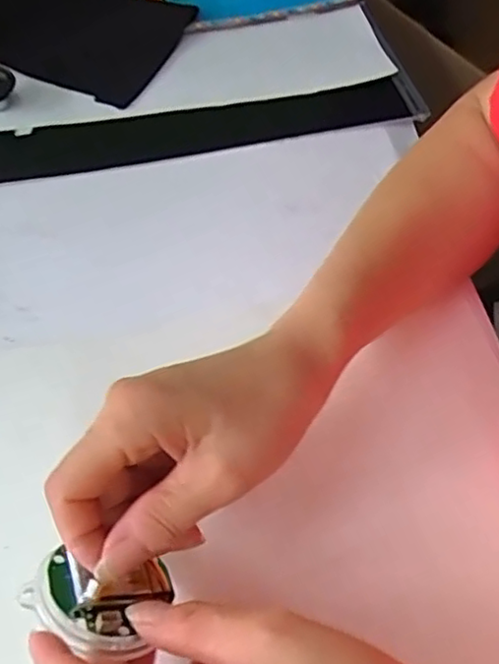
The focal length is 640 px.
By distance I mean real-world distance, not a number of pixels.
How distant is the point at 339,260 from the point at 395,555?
0.487ft

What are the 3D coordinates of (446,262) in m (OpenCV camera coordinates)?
(0.110, -0.039, 0.362)

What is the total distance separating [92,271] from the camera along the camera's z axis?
412 millimetres

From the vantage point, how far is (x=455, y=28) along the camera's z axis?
125.4cm

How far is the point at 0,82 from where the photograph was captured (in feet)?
1.573

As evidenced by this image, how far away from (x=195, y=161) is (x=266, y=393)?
24.3cm

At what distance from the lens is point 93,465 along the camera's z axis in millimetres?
240

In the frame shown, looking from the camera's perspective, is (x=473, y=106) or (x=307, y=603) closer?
(x=307, y=603)

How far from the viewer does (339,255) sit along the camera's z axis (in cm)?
33.8

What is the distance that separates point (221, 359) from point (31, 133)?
28.9 centimetres

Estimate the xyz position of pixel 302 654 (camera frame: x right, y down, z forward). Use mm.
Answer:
(17, 106, 208)

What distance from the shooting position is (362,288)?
0.313 metres

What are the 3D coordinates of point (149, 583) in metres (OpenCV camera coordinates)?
(-0.042, 0.105, 0.266)

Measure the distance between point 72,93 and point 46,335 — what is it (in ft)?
0.699

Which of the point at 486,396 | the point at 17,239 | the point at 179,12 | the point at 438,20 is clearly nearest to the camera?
the point at 486,396

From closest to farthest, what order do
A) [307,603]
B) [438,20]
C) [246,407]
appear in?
[246,407]
[307,603]
[438,20]

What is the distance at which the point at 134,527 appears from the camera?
0.803 feet

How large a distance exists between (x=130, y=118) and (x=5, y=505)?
0.948 feet

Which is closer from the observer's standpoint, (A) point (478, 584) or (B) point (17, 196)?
(A) point (478, 584)

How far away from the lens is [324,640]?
21.5cm

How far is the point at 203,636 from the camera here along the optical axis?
0.225m

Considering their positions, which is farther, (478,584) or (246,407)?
(478,584)

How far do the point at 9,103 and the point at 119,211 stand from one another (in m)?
0.129
